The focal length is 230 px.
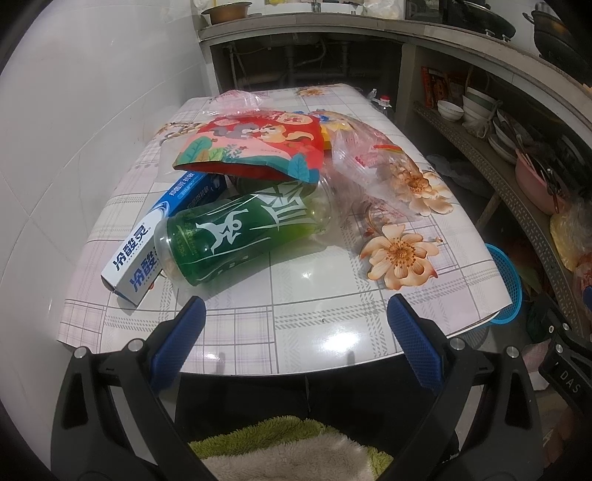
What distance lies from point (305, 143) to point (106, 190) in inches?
15.25

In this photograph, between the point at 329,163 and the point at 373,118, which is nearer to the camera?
the point at 329,163

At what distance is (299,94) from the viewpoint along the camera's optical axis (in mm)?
579

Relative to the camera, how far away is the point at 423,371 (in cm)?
6.5

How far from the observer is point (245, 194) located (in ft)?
0.65

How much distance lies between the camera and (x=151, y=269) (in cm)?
20.3

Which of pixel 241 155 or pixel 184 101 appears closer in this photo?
pixel 241 155

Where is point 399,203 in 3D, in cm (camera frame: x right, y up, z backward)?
(12.9, 4.0, -26.5)

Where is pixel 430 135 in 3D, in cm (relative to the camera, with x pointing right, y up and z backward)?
(73.7, 55.7, -101.7)

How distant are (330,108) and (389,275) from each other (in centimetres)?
43.9

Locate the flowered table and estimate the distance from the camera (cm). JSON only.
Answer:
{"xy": [333, 303], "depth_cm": 19.4}

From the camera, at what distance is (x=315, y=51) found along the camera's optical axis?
1067 millimetres

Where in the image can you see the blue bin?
(507,285)

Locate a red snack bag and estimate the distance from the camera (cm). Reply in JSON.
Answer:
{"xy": [255, 148], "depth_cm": 18.1}

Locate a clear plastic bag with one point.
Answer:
[370, 163]

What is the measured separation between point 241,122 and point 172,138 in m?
0.31

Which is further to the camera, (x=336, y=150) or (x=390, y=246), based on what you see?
(x=390, y=246)

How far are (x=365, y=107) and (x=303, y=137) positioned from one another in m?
0.39

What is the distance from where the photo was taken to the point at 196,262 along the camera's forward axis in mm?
169

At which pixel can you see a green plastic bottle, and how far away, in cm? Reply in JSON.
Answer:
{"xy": [241, 233], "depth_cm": 18.2}

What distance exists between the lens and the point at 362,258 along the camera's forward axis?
0.22 metres

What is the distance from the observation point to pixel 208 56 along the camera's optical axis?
824mm
